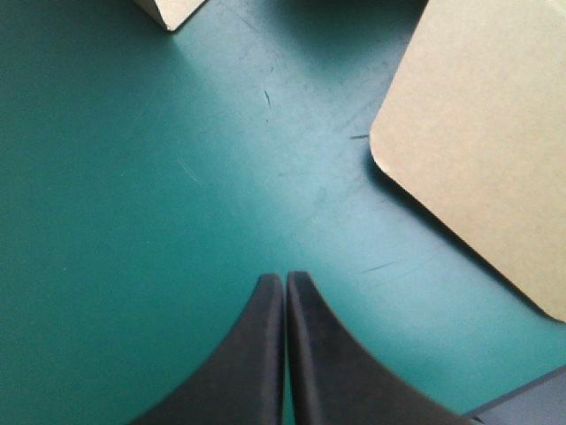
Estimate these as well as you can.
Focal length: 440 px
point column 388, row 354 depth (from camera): 7.5 inches
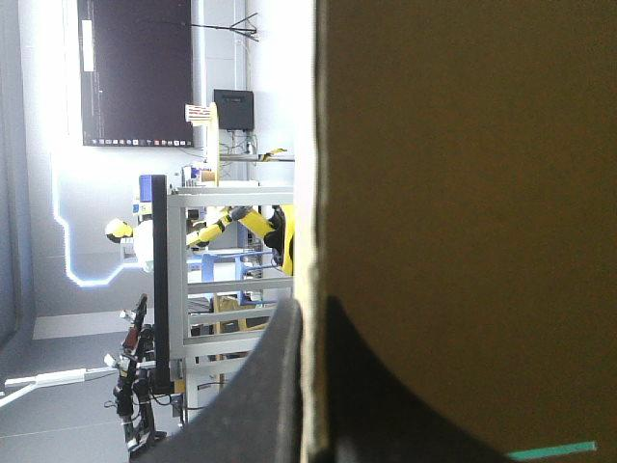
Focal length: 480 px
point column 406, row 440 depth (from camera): 2.4 inches
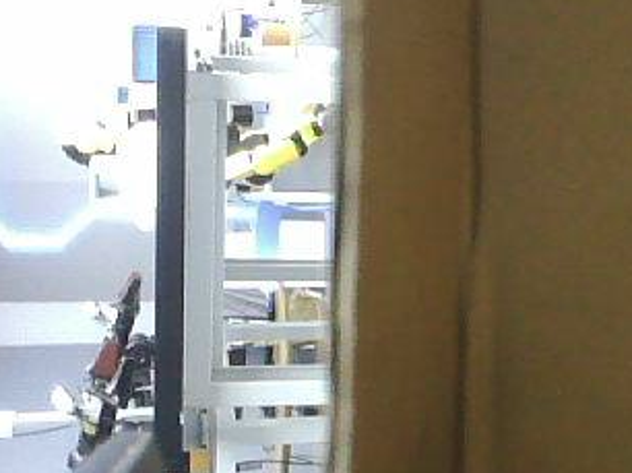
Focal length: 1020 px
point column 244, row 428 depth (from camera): 75.3 inches
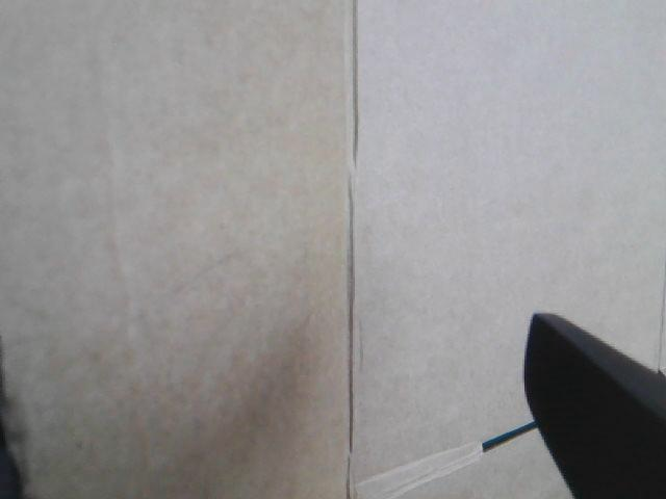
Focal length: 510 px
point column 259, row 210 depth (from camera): 5.4 inches
